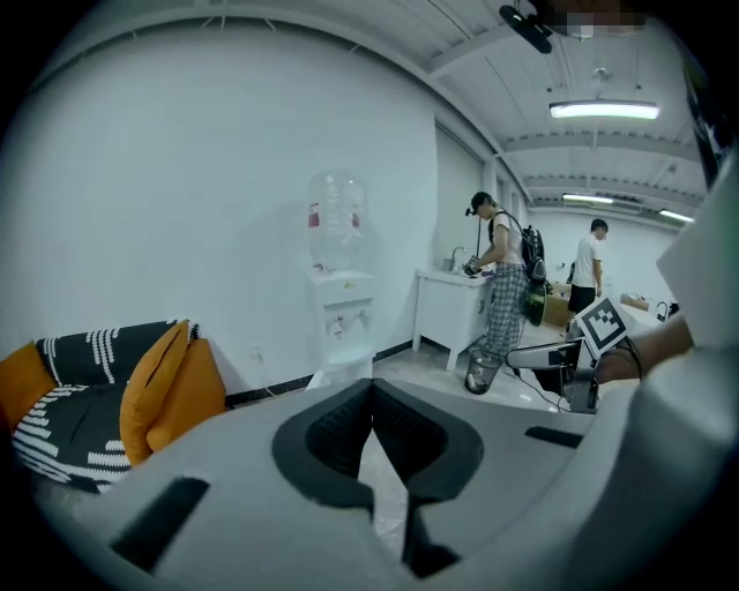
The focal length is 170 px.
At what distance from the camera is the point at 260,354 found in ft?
3.10

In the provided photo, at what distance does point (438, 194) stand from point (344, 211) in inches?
59.52

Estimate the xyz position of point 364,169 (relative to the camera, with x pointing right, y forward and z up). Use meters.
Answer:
(-0.042, 1.055, 0.872)

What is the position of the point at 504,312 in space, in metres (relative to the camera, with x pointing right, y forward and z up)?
(1.129, 1.262, -0.149)

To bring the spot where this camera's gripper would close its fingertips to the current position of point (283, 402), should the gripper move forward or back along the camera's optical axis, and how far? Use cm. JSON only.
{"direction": "back", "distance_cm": 3.7}

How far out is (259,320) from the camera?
0.91 metres

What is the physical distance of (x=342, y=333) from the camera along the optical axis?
828mm

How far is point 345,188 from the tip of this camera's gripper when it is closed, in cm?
81.2

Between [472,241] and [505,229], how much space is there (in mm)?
1376

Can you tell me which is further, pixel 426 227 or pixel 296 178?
pixel 426 227

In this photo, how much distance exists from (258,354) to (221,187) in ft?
3.18

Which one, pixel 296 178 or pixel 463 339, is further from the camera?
pixel 463 339

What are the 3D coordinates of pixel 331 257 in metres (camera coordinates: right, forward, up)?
(-0.173, 0.769, 0.167)

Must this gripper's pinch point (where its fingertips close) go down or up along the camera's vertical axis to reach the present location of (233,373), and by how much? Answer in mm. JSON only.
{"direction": "down", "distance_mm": 437}

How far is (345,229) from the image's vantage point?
0.74 metres

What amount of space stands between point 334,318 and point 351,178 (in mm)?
655

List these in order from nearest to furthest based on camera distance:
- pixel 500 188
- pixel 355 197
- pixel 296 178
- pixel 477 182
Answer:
pixel 355 197, pixel 296 178, pixel 477 182, pixel 500 188

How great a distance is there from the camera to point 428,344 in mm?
1811

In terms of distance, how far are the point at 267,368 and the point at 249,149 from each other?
1.31m

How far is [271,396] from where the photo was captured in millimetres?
1036

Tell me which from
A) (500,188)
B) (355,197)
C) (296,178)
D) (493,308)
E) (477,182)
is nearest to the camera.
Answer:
(355,197)

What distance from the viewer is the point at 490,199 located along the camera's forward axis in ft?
3.94

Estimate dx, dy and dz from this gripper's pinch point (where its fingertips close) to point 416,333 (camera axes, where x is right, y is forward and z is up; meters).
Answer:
(0.448, 1.571, -0.328)

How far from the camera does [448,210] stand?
6.159 feet

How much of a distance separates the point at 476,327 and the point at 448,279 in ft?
1.91

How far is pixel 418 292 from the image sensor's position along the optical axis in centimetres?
159.3

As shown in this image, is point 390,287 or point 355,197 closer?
point 355,197
